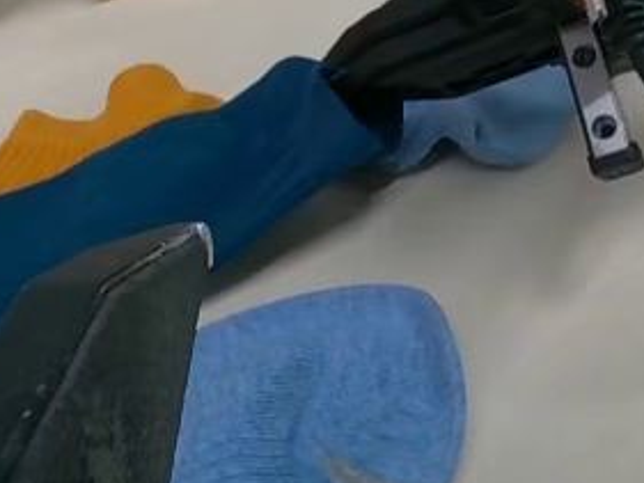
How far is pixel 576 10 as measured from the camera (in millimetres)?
216

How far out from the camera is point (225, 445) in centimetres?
20.9

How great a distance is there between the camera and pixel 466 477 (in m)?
0.205

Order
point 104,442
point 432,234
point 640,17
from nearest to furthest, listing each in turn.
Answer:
point 104,442 < point 640,17 < point 432,234

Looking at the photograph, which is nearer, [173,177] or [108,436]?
[108,436]

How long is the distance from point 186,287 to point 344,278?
0.168m

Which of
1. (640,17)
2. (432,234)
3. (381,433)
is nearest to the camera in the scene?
(640,17)

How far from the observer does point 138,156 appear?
29.5 cm

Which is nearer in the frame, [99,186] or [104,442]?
[104,442]

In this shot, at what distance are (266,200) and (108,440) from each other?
0.657 feet

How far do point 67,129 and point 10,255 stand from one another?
0.071m

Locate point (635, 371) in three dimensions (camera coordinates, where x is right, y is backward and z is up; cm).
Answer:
(7.8, -22.2, -3.3)

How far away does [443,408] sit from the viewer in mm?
207

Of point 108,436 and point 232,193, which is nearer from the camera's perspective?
point 108,436

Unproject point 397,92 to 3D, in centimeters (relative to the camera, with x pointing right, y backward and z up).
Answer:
(2.3, -27.4, 4.5)

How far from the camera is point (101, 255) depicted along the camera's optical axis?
0.087m

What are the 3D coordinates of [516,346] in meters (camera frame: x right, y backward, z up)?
(0.050, -0.233, -0.027)

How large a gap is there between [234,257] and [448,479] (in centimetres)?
10.2

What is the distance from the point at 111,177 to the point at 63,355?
0.227 meters

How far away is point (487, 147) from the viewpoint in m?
0.291

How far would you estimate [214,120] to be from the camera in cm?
30.1

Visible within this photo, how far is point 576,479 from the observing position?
0.201 metres
